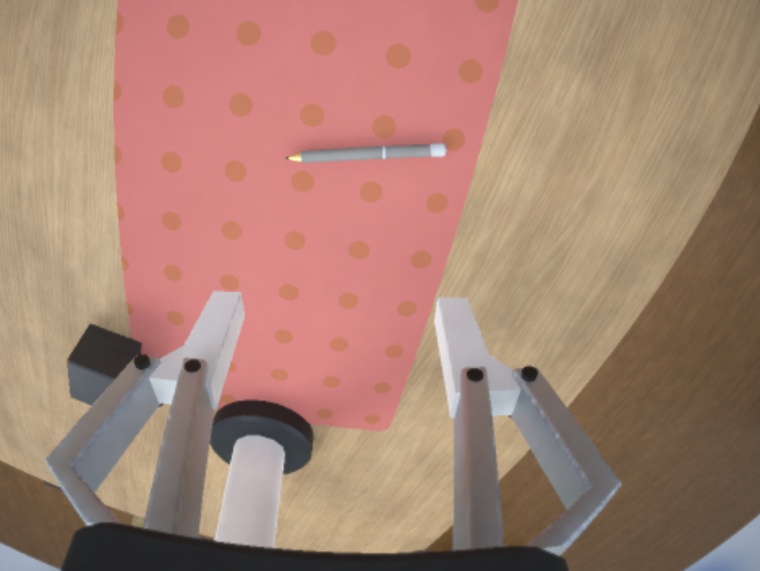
**Question:** gripper has to go left to reach the cube @ (98, 362)? Answer yes or no.
**Answer:** Yes

**Question:** Which do the jaws come closer to, the spot at (506, 273) or the pen @ (368, 153)?
**Answer:** Between the pen @ (368, 153) and the spot at (506, 273), the end-of-arm tool is nearest to the pen @ (368, 153).

**Question:** how far forward along the tool axis is the cube @ (98, 362) relative to the finger tips
Report lengths in millimetres.
**Answer:** The cube @ (98, 362) lies ahead of the gripper tips, along the gripper axis, by 92 mm.

**Question:** Check: the spot at (469, 273) lies to the left of the end effector? Answer yes or no.
**Answer:** No

**Question:** how much to move the arm left or right and up or down so it lines up with the spot at (559, 10)
Report lengths in millimetres.
**Answer:** The in-plane displacement between the gripper axis and the spot at (559, 10) amounts to 114 mm to the right and 90 mm up.

**Question:** If the hand keeps moving straight where it points, how far until the fingertips are level with the spot at (469, 273)? Report lengths in millimetres.
**Answer:** Ignoring sideways offset, the spot at (469, 273) is ahead of the fingertips along the tool axis by 134 mm.

**Question:** Along the approach axis only, how far from the fingertips to the spot at (559, 10)? Report lengths in millimetres.
**Answer:** Only counting the approach direction, the spot at (559, 10) is forward of the fingertip plane by 137 mm.

